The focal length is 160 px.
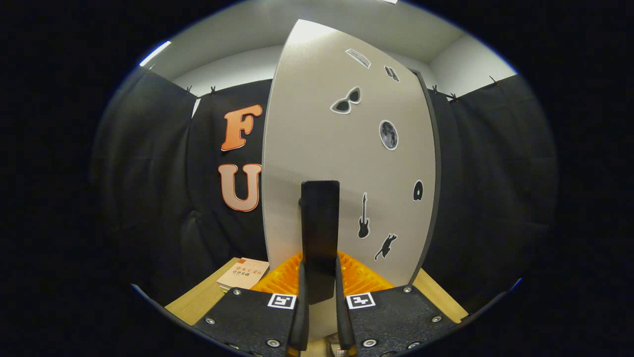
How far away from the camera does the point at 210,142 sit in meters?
0.817

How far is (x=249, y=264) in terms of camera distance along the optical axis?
59.8 centimetres

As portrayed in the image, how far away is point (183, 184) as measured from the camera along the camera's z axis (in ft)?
2.391

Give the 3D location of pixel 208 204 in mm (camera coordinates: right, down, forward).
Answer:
(-698, 136, 815)

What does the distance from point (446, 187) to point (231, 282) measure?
1.232 meters

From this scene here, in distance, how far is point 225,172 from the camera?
803mm

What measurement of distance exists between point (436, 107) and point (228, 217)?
5.153 ft

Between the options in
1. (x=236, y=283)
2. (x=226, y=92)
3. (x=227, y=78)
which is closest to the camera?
(x=236, y=283)

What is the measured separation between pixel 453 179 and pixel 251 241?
1.311m

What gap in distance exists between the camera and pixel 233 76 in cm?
108.5

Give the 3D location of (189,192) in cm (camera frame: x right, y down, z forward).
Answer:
(-81.8, 5.3, 76.0)

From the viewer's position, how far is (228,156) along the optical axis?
0.806 m

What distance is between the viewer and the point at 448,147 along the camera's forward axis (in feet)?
2.574

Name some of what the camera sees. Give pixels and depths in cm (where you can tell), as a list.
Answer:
- shoe cabinet door (346,163)
- book (242,273): 50.5 cm

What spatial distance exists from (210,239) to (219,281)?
1.614 ft

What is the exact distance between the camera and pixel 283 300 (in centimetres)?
6.0

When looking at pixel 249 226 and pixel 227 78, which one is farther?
pixel 227 78

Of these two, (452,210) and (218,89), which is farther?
(218,89)
